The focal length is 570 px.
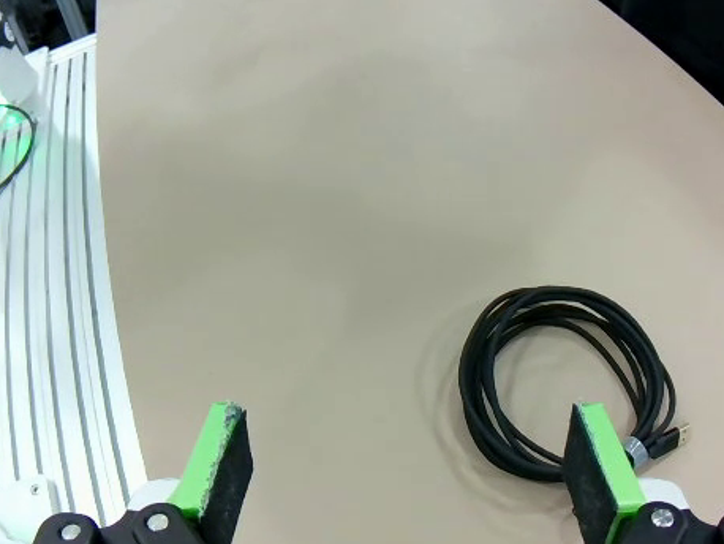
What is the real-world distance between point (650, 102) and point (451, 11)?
0.246 metres

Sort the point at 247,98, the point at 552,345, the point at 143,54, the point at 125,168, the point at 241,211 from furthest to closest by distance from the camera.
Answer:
the point at 143,54 > the point at 247,98 > the point at 125,168 > the point at 241,211 > the point at 552,345

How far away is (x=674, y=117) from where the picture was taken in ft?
1.569

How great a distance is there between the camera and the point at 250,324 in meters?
0.384

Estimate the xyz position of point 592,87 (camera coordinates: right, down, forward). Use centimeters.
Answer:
(22.4, -18.1, 50.7)

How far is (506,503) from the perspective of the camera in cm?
30.2

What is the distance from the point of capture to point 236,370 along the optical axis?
0.365 meters

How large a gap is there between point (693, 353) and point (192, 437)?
33.8cm

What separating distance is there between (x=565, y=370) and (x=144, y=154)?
1.324 feet

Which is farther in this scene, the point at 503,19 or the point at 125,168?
the point at 503,19

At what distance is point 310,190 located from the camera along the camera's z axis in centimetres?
45.1

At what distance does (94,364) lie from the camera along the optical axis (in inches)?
21.22

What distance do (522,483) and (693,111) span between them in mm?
407

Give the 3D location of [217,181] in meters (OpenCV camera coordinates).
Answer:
(-0.122, -0.076, 0.466)

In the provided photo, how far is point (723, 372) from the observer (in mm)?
332

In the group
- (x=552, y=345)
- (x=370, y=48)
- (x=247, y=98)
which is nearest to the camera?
(x=552, y=345)

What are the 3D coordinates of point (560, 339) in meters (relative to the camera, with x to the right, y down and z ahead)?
(0.131, 0.045, 0.360)

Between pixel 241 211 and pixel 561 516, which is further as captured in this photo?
pixel 241 211

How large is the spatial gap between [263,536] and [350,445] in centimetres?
7.6

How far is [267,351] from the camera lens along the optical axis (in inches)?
14.64

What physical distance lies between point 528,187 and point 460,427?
8.11 inches

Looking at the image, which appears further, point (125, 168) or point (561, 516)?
point (125, 168)

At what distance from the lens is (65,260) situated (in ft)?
2.046
